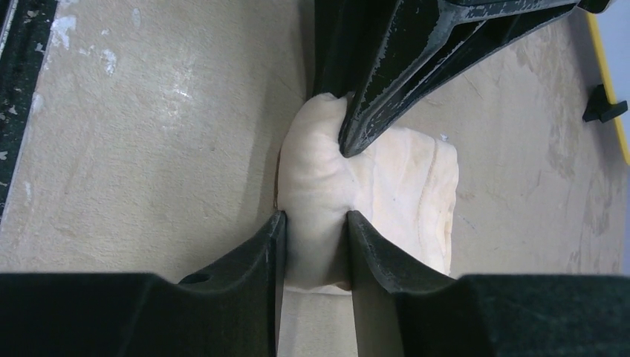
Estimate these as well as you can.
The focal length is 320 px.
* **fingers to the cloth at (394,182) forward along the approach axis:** 1.4 inches
